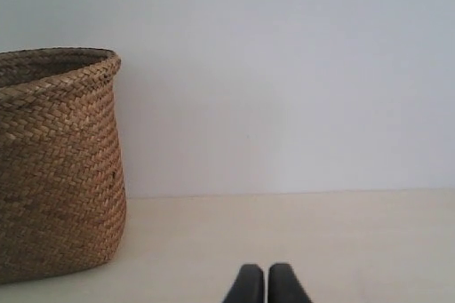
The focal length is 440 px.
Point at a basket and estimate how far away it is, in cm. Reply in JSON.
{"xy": [58, 204], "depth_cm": 47.8}
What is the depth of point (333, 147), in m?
0.67
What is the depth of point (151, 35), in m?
0.60
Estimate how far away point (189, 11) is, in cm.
58.3
